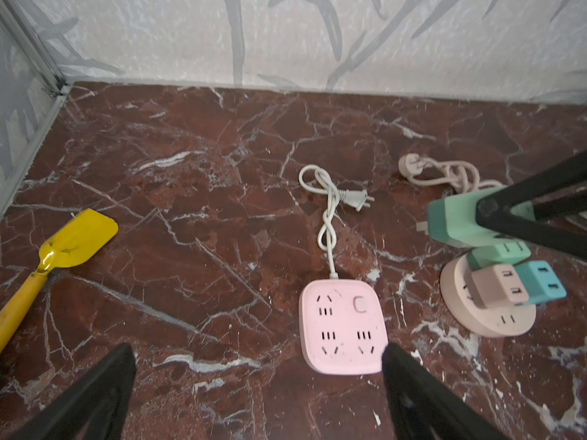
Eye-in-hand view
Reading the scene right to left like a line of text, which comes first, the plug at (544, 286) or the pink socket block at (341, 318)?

the plug

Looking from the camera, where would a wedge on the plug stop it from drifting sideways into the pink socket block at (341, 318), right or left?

left

